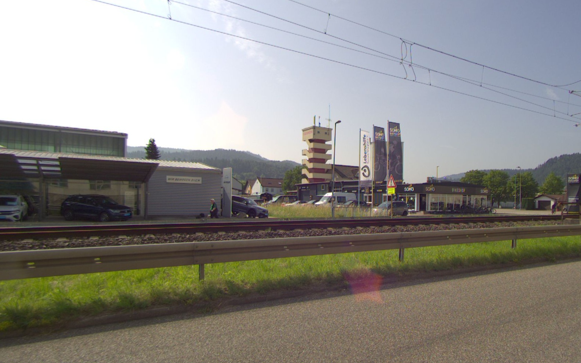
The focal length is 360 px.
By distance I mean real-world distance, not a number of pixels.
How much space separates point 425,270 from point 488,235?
287 cm

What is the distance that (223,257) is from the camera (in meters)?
5.27

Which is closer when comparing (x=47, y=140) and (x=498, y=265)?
(x=498, y=265)

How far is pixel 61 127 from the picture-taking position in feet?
120

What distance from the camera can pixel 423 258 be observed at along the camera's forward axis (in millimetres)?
7072

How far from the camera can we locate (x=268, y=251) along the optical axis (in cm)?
568

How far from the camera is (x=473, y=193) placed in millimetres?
56048

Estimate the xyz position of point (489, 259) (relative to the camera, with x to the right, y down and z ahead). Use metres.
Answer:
(4.31, 1.63, 7.56)

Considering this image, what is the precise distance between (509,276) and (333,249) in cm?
344

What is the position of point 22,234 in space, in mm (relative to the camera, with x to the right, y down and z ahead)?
(-6058, 1170, 8437)

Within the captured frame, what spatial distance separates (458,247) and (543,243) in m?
2.73

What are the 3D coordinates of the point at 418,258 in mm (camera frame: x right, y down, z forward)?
(2532, 1472, 6968)

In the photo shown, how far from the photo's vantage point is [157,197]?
93.7 ft

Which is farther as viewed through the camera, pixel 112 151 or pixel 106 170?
pixel 112 151

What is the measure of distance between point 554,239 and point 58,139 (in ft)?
133

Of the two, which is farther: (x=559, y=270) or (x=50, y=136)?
(x=50, y=136)

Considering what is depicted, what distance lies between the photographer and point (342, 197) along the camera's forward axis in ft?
152

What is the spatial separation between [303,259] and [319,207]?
1437 inches

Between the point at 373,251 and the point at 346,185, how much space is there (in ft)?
184

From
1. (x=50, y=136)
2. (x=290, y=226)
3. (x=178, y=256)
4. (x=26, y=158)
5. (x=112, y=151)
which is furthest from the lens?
(x=112, y=151)

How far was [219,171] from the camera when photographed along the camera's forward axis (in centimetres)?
3104

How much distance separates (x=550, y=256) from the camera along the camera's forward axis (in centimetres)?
838

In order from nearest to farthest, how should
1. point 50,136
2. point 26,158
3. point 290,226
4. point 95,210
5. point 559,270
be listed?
1. point 559,270
2. point 290,226
3. point 95,210
4. point 26,158
5. point 50,136
